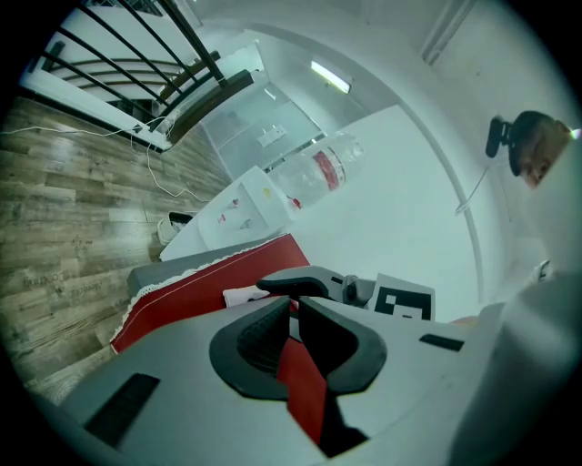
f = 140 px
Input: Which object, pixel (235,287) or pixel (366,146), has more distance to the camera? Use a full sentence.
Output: Seen from the camera, of pixel (235,287) and pixel (366,146) the further one is pixel (366,146).
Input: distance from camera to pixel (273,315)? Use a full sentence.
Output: The z-distance from the camera to pixel (273,315) is 0.083 meters.
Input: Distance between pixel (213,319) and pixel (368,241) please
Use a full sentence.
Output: Pixel (368,241) lies at a distance from pixel (213,319) of about 0.904 meters.
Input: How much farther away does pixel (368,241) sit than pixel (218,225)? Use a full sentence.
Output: Subtracting the depth of pixel (218,225) from that of pixel (368,241) gives 0.227 meters.
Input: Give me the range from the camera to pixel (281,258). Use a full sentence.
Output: The camera is separated from pixel (281,258) by 0.411 meters.
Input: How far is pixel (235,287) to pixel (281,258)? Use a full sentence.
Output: The distance from pixel (235,287) to pixel (281,258) is 0.249 meters.
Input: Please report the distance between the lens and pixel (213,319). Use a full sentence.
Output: The distance from the camera to pixel (213,319) is 0.065 meters.
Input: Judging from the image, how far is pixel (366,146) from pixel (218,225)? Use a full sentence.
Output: The estimated distance from pixel (218,225) to pixel (366,146) is 1.025 meters.
